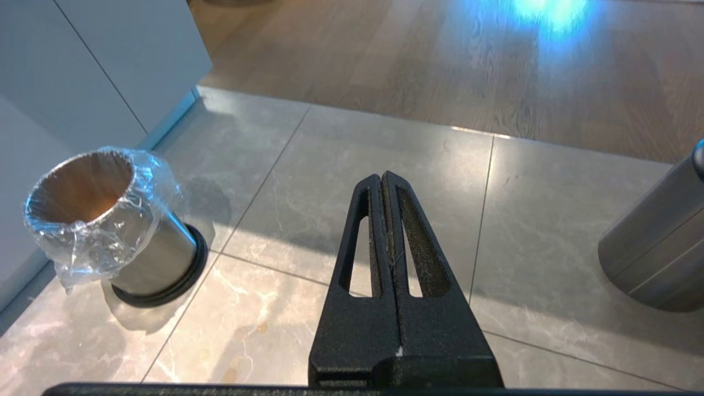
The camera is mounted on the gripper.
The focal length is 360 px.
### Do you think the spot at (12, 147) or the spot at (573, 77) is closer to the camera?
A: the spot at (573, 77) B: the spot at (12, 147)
B

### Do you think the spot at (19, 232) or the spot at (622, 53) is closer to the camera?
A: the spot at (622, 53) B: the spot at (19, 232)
B

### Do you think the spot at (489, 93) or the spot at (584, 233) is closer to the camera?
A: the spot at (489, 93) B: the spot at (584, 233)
B

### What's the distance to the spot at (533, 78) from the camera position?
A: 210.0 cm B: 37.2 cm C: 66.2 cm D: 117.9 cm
D

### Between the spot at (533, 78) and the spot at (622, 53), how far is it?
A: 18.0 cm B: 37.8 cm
B

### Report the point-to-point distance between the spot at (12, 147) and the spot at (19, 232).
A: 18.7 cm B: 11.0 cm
A

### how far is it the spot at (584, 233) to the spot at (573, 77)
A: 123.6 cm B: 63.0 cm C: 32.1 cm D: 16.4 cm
B

